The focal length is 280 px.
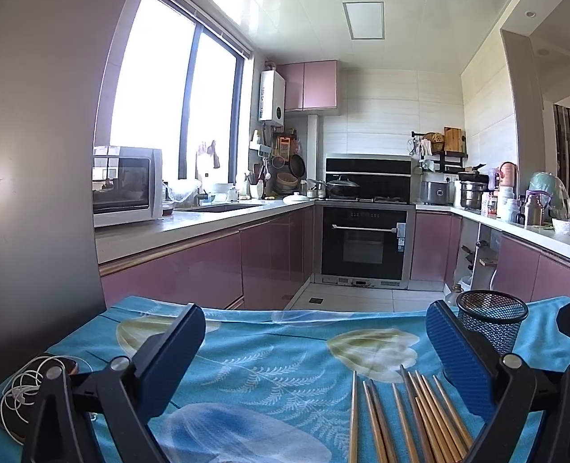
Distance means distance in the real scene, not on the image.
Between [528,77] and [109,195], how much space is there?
8.207ft

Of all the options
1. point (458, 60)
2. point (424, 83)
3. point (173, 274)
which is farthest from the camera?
point (424, 83)

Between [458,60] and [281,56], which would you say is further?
[281,56]

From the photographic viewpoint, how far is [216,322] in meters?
0.41

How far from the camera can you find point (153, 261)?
2.314 ft

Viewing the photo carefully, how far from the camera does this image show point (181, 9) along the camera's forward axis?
1.33 m

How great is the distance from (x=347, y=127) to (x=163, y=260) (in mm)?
2647

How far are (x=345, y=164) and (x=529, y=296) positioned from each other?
2.29 metres

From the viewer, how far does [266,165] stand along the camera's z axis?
263.6 cm

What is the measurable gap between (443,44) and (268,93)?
1766mm

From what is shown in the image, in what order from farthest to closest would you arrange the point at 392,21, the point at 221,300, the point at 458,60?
1. the point at 458,60
2. the point at 392,21
3. the point at 221,300

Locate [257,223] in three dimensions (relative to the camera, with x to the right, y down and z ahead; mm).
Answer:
(-142, -40, 1403)

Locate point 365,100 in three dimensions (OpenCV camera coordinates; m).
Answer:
(0.867, -1.466, 2.726)

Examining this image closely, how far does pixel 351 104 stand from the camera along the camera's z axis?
2.79 m

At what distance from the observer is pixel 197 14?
4.816 ft

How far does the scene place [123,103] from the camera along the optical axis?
3.879 ft

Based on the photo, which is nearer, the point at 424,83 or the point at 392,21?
the point at 392,21

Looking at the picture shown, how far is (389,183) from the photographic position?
2.66m

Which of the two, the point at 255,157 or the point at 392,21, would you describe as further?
the point at 255,157

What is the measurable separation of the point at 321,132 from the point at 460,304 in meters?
2.96

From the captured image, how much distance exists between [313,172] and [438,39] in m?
1.93

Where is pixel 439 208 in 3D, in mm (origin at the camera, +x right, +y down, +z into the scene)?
(1355, -198, 2150)

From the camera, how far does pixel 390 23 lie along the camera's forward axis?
1.63 m
